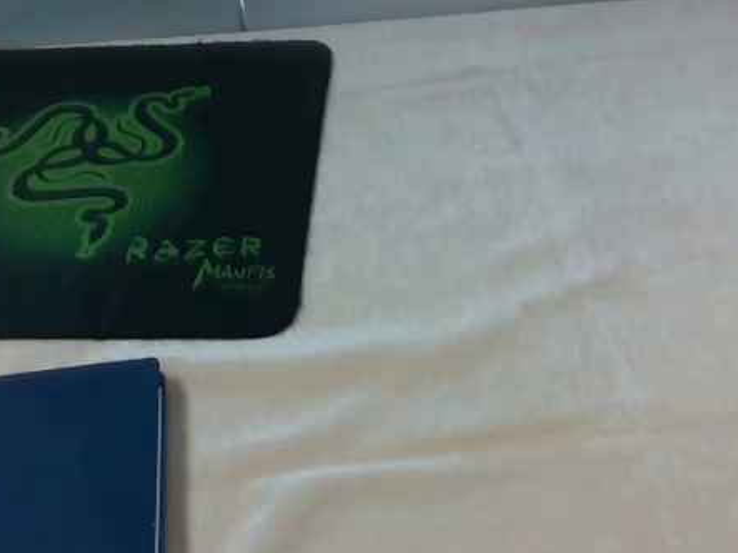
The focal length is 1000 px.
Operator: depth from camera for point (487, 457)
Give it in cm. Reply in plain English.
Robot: Along the camera's viewing axis, point (487, 457) is 43.0 cm out.
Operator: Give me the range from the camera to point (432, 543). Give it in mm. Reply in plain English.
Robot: In this image, the depth of point (432, 543) is roughly 402 mm.
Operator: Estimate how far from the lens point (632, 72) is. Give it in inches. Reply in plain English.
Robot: The camera is separated from point (632, 72) by 24.8 in.
